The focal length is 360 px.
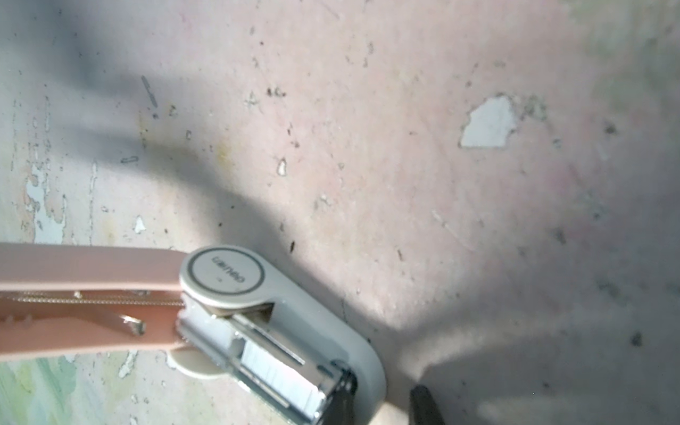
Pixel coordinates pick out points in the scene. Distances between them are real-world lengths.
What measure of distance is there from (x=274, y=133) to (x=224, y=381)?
0.312 feet

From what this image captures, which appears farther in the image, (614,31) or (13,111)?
(13,111)

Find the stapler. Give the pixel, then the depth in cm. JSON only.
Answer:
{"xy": [299, 305], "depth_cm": 10.4}

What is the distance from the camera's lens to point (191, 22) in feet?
0.392

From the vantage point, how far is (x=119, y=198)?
16.6 cm

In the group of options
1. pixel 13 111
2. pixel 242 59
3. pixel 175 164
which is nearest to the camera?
pixel 242 59

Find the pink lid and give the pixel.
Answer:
(40,266)

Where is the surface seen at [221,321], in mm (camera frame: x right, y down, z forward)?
(-32, 28, 104)

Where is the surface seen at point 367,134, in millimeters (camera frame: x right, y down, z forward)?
(8, -18, 90)

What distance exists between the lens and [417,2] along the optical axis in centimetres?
7.7

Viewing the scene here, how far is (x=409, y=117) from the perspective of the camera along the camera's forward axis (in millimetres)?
83

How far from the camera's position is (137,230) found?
163 mm

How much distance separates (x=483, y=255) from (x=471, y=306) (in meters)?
0.012

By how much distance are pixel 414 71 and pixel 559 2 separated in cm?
3.0

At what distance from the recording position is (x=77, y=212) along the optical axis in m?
0.192

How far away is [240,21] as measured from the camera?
0.107m

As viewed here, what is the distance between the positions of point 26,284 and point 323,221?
0.227 feet

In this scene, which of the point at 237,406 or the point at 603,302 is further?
the point at 237,406

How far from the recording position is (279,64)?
0.102m
